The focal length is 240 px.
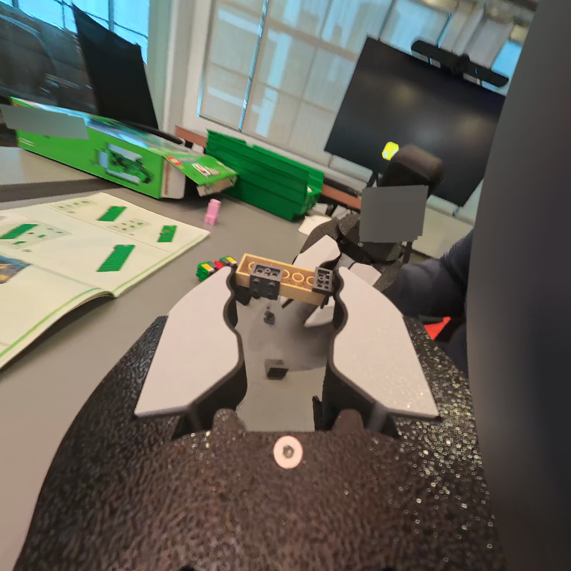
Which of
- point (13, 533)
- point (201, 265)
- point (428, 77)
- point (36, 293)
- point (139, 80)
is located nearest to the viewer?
point (13, 533)

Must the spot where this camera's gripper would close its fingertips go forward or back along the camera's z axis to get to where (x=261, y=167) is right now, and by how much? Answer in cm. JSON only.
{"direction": "forward", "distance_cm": 43.5}

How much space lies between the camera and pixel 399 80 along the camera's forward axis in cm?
221.6

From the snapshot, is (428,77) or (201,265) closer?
(201,265)

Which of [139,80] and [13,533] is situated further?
[139,80]

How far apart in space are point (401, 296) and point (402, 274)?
3.2cm

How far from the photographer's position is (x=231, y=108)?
3.681 metres

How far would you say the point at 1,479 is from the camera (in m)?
0.104

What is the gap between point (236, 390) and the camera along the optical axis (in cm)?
7.2

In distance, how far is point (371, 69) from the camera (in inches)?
86.98

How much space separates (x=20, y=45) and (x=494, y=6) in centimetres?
470.6

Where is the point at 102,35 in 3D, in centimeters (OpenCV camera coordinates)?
(-75.6, -103.4, 98.9)

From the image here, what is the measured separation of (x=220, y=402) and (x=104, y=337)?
158mm

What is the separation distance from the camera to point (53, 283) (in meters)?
0.181

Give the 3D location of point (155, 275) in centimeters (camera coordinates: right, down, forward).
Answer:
(-13.9, -1.1, 25.6)

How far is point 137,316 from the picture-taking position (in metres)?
0.203

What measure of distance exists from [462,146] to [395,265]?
2982 mm

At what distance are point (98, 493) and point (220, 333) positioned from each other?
4.6cm

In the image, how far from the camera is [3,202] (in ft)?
0.897

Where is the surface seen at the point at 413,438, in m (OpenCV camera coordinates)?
(0.030, 0.036, 0.056)

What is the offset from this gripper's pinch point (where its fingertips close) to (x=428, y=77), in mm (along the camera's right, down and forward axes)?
(1307, -1886, 2038)

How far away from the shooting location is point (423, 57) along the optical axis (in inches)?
83.94

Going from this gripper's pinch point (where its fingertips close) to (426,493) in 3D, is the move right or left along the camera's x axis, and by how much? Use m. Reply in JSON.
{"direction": "right", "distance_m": 0.026}

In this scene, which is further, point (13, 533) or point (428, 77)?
point (428, 77)

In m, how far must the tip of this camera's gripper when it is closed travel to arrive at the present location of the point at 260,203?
0.525

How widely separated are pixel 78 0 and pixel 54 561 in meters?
5.680

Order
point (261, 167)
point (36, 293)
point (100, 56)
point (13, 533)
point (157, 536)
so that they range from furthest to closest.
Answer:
point (100, 56) → point (261, 167) → point (36, 293) → point (13, 533) → point (157, 536)
